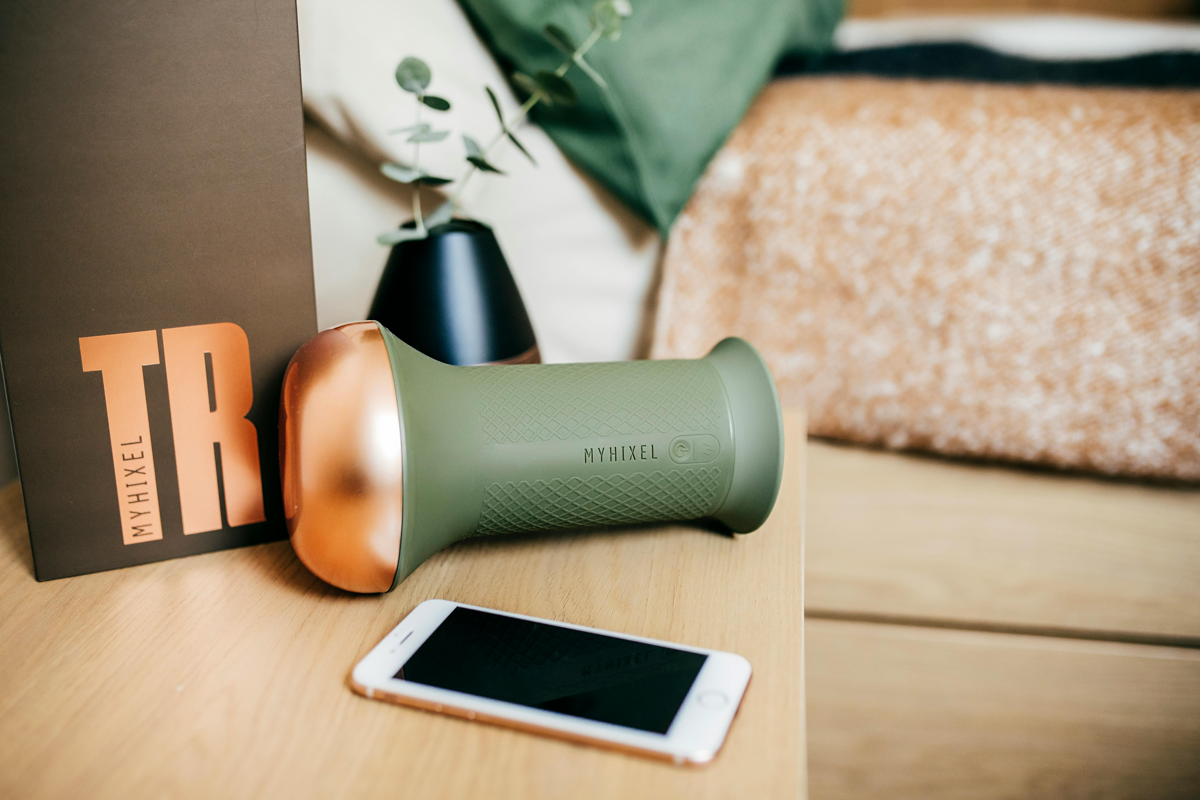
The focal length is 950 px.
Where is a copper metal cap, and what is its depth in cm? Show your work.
Pixel: (342, 457)
Opposite edges: (337, 328), (349, 589)
Size in pixels = sqrt((349 - 337)^2 + (589 - 328)^2) = 261 px
Actual size ≈ 9.8 cm
Depth = focal length * actual size / size in pixels = 950 * 9.8 / 261 = 35.7 cm
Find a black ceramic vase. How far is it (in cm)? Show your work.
Pixel: (455, 298)
Opposite edges: (391, 252), (540, 359)
Size in pixels = sqrt((540 - 391)^2 + (359 - 252)^2) = 183 px
Actual size ≈ 9.0 cm
Depth = focal length * actual size / size in pixels = 950 * 9.0 / 183 = 46.7 cm
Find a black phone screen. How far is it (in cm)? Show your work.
Pixel: (555, 669)
Opposite edges: (418, 648), (686, 689)
Size in pixels = sqrt((686 - 418)^2 + (689 - 648)^2) = 271 px
Actual size ≈ 9.8 cm
Depth = focal length * actual size / size in pixels = 950 * 9.8 / 271 = 34.4 cm
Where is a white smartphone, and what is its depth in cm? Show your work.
Pixel: (559, 679)
Opposite edges: (369, 654), (736, 708)
Size in pixels = sqrt((736 - 369)^2 + (708 - 654)^2) = 371 px
Actual size ≈ 13.1 cm
Depth = focal length * actual size / size in pixels = 950 * 13.1 / 371 = 33.5 cm
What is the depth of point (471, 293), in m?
0.468
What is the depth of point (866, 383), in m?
0.609
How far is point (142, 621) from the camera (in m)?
0.372
